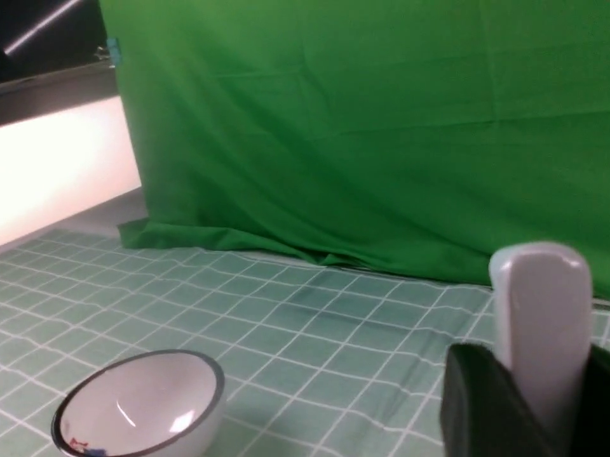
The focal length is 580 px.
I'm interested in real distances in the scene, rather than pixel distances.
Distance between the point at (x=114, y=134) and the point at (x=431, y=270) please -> Estimated: 178.5 cm.
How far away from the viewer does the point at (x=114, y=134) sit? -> I'd say 212.0 cm.
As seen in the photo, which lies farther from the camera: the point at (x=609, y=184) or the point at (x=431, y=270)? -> The point at (x=431, y=270).
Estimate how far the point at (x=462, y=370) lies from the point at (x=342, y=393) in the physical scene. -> It's about 34.6 cm.
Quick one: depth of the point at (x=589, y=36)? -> It's 45.1 cm away.
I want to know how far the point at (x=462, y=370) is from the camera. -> Looks like 10.4 cm.
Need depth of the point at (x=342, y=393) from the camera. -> Close to 43.6 cm.
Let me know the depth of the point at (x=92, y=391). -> Around 40.6 cm.
